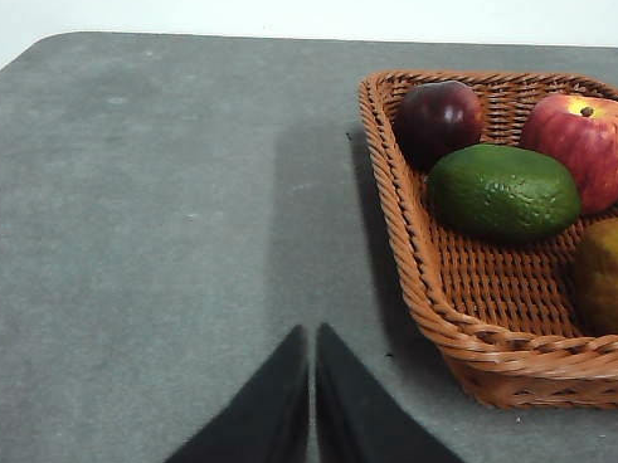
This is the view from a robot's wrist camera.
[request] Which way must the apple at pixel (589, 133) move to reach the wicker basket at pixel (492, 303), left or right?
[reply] left
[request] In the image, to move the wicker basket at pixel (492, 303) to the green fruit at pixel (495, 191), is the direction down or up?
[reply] up
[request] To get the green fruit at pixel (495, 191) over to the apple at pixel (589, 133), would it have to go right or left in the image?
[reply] right
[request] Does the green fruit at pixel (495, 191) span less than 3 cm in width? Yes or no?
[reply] no
